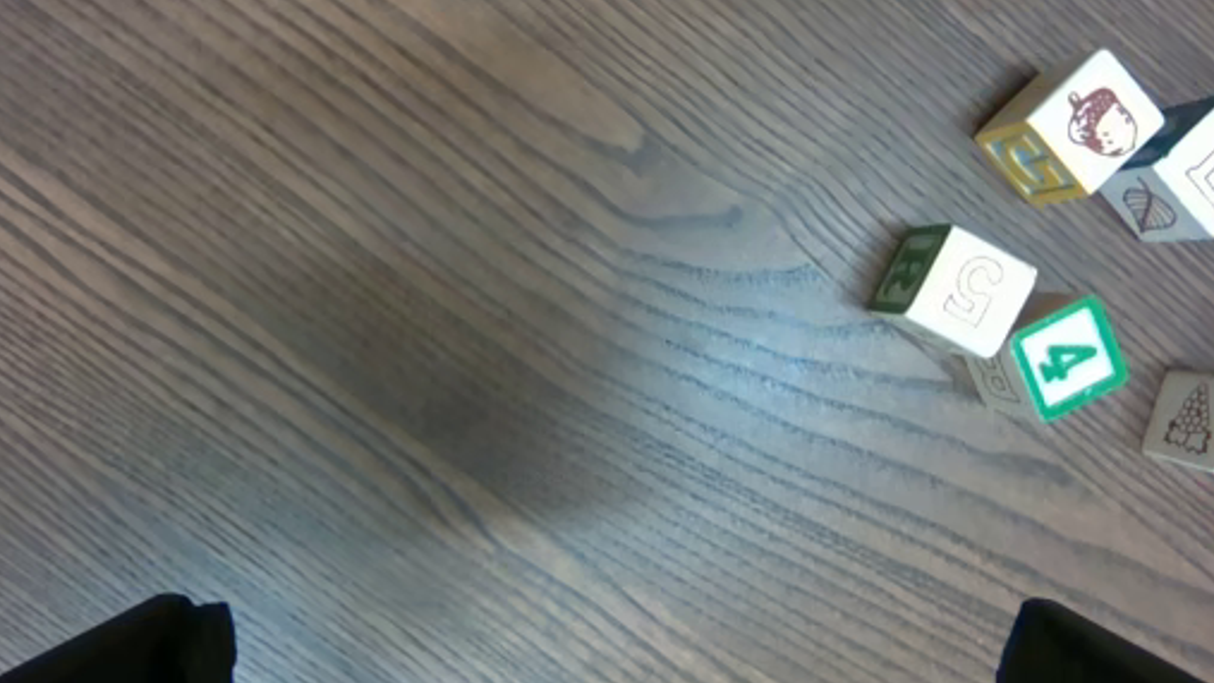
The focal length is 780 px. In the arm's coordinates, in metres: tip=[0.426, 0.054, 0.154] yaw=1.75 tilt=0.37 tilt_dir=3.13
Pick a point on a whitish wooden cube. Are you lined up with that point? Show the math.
Whitish wooden cube: at (1081, 116)
Spot straight below the gripper: (546, 427)
Gap right in the image ≈ 0.152 m
Gap up in the image ≈ 0.097 m
Image right, in the arm's axes = (cos(yaw), sin(yaw)) = (cos(1.75), sin(1.75)) = (-0.178, 0.984)
Image up, in the arm's axes = (-sin(yaw), cos(yaw)) = (-0.984, -0.178)
Move = gap right * image right + gap up * image up = 0.152 * (-0.178, 0.984) + 0.097 * (-0.984, -0.178) = (-0.123, 0.132) m
New position = tip + move = (0.426, 0.054) + (-0.123, 0.132) = (0.303, 0.186) m
Distance to move = sqrt((-0.123)^2 + 0.132^2) = 0.180 m
Lined up (within 0.02 m)? 0.180 >= 0.02, so no
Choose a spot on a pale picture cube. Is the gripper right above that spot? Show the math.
Pale picture cube: at (954, 291)
Spot straight below the gripper: (546, 427)
Gap right in the image ≈ 0.117 m
Gap up in the image ≈ 0.046 m
Image right, in the arm's axes = (cos(yaw), sin(yaw)) = (cos(1.75), sin(1.75)) = (-0.178, 0.984)
Image up, in the arm's axes = (-sin(yaw), cos(yaw)) = (-0.984, -0.178)
Move = gap right * image right + gap up * image up = 0.117 * (-0.178, 0.984) + 0.046 * (-0.984, -0.178) = (-0.066, 0.107) m
New position = tip + move = (0.426, 0.054) + (-0.066, 0.107) = (0.360, 0.161) m
Distance to move = sqrt((-0.066)^2 + 0.107^2) = 0.126 m
Lined up (within 0.02 m)? 0.126 >= 0.02, so no
